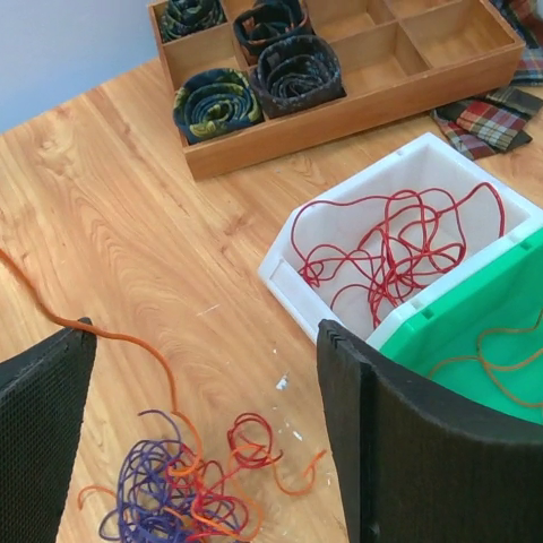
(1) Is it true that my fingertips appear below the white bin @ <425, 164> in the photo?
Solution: yes
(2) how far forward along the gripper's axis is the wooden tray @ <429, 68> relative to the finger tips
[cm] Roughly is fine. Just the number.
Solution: 38
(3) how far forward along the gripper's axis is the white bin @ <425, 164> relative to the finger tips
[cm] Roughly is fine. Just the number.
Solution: 25
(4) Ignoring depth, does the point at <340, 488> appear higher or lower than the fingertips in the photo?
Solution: lower
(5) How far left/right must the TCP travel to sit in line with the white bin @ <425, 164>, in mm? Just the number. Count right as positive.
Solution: 171
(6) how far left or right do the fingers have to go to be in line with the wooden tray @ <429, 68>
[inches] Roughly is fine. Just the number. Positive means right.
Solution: 8
